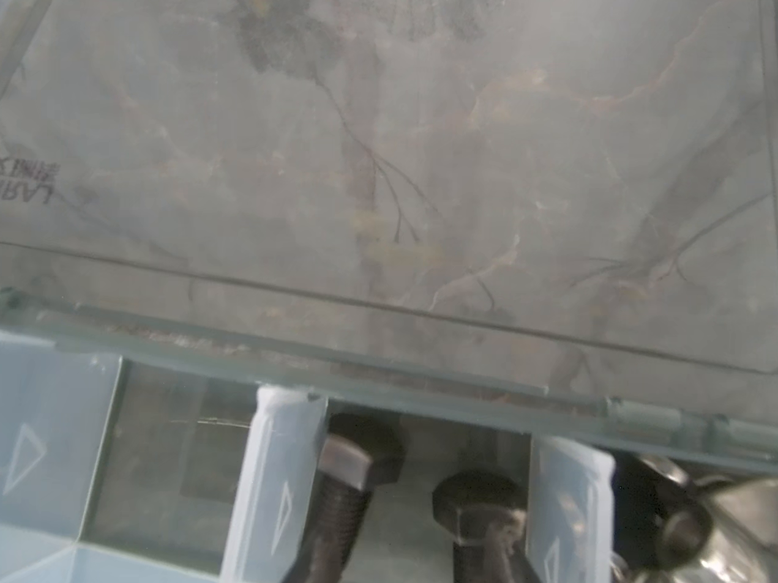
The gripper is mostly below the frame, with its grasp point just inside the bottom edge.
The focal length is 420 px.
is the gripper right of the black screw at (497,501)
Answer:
no
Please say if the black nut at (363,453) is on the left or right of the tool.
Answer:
left
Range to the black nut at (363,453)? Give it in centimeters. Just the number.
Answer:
11.8
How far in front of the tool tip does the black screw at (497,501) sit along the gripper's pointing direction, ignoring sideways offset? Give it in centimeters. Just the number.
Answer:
2.1
